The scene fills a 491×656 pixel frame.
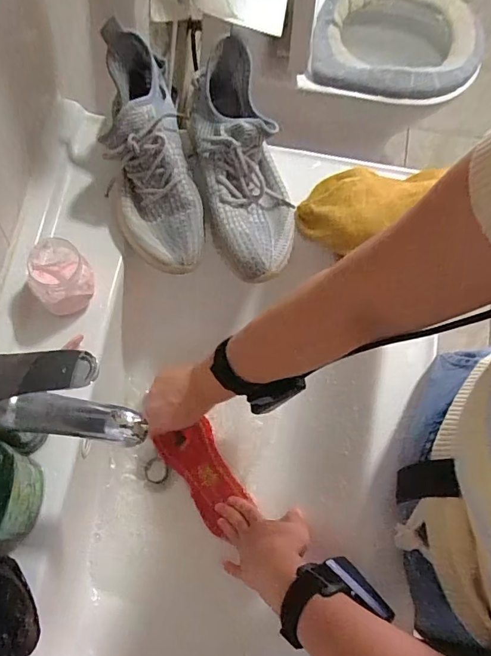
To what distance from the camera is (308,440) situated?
539mm

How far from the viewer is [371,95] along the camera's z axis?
4.189ft

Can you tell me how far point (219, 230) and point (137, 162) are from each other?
0.370 feet

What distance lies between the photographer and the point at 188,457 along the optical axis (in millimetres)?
556

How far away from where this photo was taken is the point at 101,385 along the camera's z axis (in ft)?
1.79

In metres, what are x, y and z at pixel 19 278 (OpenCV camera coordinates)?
(-0.267, -0.055, 0.496)

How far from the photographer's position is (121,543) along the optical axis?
1.529 ft

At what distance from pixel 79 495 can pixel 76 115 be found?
46.2 centimetres

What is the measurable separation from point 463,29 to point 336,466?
1277mm

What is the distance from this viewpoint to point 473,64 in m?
1.30

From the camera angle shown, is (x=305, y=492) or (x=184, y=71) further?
(x=184, y=71)

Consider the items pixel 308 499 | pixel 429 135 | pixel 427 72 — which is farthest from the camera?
pixel 429 135

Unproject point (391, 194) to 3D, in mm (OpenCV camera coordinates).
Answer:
(144, -127, 546)

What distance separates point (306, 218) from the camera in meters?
0.56

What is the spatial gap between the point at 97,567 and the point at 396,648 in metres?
0.32

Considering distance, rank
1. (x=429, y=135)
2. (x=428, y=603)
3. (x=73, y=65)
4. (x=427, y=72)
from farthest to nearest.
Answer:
(x=429, y=135), (x=427, y=72), (x=73, y=65), (x=428, y=603)

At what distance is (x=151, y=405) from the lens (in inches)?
19.93

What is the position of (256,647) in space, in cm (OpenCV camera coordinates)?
(1.4, 34.7, 41.5)

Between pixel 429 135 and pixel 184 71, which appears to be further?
pixel 429 135

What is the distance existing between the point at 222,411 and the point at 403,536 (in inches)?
10.69

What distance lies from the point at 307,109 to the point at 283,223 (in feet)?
3.01

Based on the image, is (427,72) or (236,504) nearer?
(236,504)

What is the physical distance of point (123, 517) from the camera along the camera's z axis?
48.9 cm
